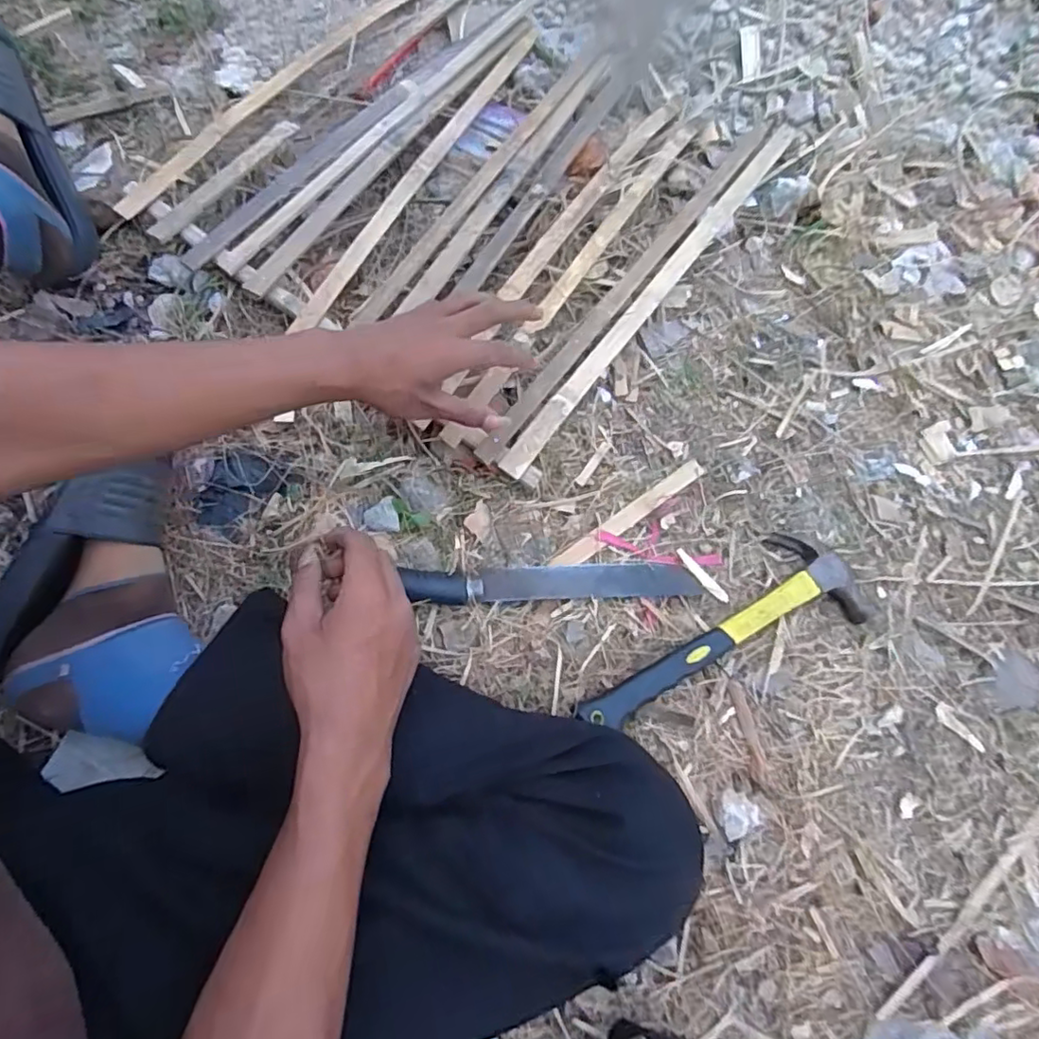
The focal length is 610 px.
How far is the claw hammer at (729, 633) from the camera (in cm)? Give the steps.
Opposite edges: (575, 713), (860, 590)
Real size parallel to the image plane ≈ 25.1 cm
Apparent size = √((860 - 575)² + (713 - 590)²) = 310 px
Distance = focal length × real size / apparent size = 610 × 25.1 / 310 = 49.4 cm
